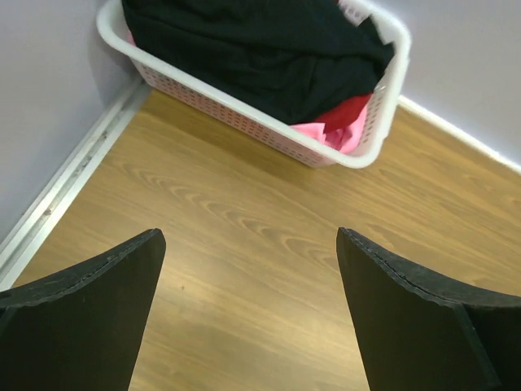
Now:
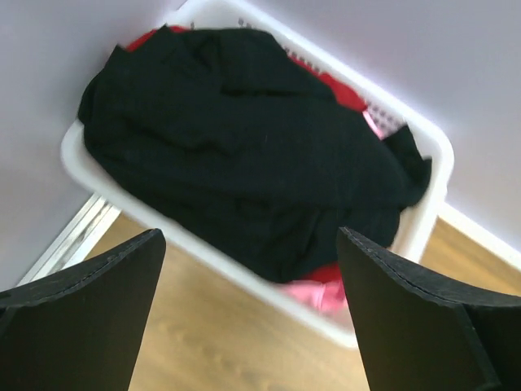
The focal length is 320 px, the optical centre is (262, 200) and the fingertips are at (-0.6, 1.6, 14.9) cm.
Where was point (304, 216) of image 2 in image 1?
[304, 63]
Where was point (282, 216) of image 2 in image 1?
[287, 64]
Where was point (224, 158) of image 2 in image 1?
[237, 20]
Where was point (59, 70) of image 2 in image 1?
out of view
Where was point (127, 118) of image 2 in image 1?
out of view
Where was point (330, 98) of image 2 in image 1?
out of view
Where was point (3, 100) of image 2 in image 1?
out of view
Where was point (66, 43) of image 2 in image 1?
out of view
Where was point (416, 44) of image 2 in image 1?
out of view
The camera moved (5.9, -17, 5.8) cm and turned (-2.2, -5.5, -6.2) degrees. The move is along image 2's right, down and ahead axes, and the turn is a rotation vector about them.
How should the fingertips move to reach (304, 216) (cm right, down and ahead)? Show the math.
In image 1: (304, 63)
Lens distortion: small
Corrected for the turn = (304, 63) rotated by (2.2, 5.5, 6.2) degrees = (353, 53)
Parallax in y = 53 − 216 = -163 px
Pixels from centre = 53 − 200 = -147 px
Depth = (focal length × move down − pixels from centre × move ahead) / parallax = (320 × (-17) − (-147) × 5.8) / (-163) = (-5440 − (-852.6)) / (-163) = -4587.4 / (-163) = 28.1 cm
Right of the camera = (x − centre x) × depth / focal length = (304 − 262) × 28.1 / 320 = 3.7 cm
Down from the camera = (y − centre y) × depth / focal length = (216 − 200) × 28.1 / 320 = 1.4 cm
Offset = (right, down, depth) − fingertips = (3.7, 1.4, 28.1) − (-0.6, 1.6, 14.9) = (4.3, -0.2, 13.2) cm
Is that point where the fingertips would close? no
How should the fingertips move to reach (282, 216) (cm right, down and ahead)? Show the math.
In image 1: (287, 64)
Lens distortion: small
Corrected for the turn = (287, 64) rotated by (2.2, 5.5, 6.2) degrees = (335, 52)
Parallax in y = 52 − 216 = -164 px
Pixels from centre = 52 − 200 = -148 px
Depth = (focal length × move down − pixels from centre × move ahead) / parallax = (320 × (-17) − (-148) × 5.8) / (-164) = (-5440 − (-858.4)) / (-164) = -4581.6 / (-164) = 27.9 cm
Right of the camera = (x − centre x) × depth / focal length = (282 − 262) × 27.9 / 320 = 1.7 cm
Down from the camera = (y − centre y) × depth / focal length = (216 − 200) × 27.9 / 320 = 1.4 cm
Offset = (right, down, depth) − fingertips = (1.7, 1.4, 27.9) − (-0.6, 1.6, 14.9) = (2.3, -0.2, 13.0) cm
Is that point where the fingertips would close? no
